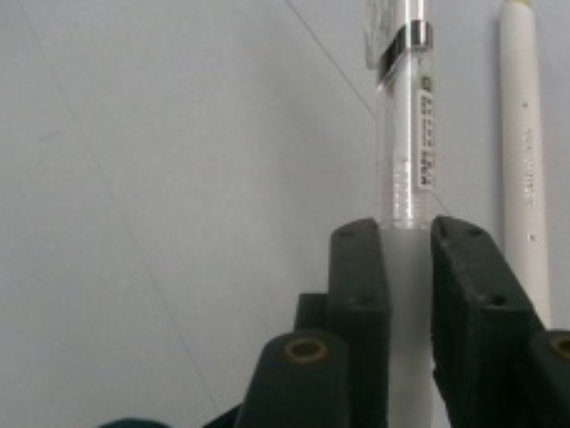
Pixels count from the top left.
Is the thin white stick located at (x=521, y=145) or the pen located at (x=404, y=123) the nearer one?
the pen

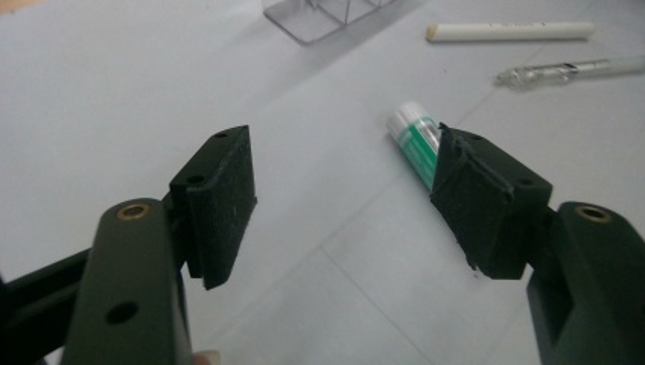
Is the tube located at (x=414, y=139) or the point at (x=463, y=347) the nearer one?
the point at (x=463, y=347)

